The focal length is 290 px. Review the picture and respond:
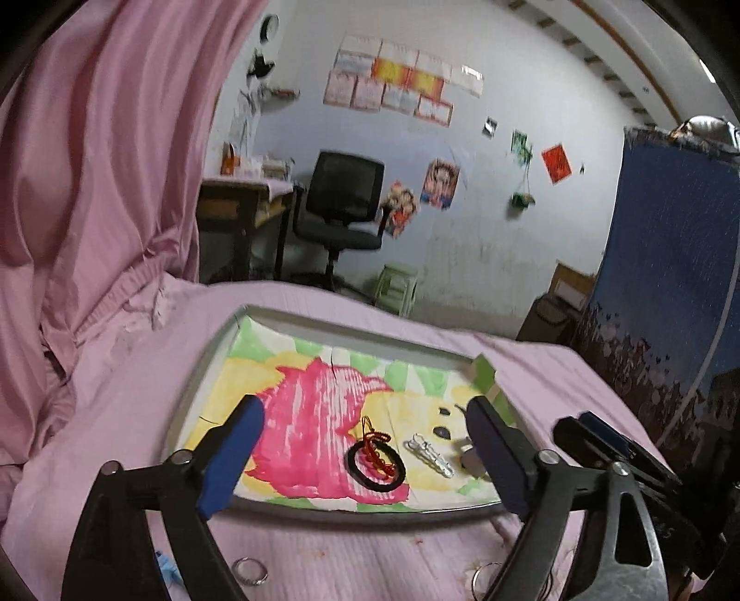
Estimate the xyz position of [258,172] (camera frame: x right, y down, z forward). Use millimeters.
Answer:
(-562, -787, 1275)

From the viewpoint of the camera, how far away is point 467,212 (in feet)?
6.619

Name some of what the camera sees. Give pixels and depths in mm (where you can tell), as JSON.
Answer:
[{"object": "pale beaded hair clip", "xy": [428, 456], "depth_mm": 250}, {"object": "black ring-shaped bracelet", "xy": [376, 465]}, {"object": "pink bedsheet", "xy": [116, 398]}, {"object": "shallow tray", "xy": [194, 393], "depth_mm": 200}]

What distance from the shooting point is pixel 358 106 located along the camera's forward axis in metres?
1.573

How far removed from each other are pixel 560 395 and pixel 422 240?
1.822 metres

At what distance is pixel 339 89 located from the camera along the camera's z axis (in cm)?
149.8

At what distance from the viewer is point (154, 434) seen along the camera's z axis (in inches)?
6.67

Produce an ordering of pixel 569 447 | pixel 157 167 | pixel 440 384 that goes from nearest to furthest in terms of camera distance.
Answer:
1. pixel 569 447
2. pixel 440 384
3. pixel 157 167

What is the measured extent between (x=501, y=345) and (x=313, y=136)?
1.828 m

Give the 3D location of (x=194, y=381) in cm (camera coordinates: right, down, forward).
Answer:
(-14.2, 4.9, 20.2)

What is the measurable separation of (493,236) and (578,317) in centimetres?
113.9

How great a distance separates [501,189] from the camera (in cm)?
194.6

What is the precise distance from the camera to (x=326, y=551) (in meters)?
0.141

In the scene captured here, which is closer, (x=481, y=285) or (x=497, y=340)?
(x=497, y=340)

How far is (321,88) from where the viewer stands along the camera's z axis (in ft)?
4.841

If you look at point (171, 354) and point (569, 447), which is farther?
point (171, 354)

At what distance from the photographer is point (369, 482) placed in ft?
0.659

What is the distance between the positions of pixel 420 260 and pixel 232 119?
1.656 meters
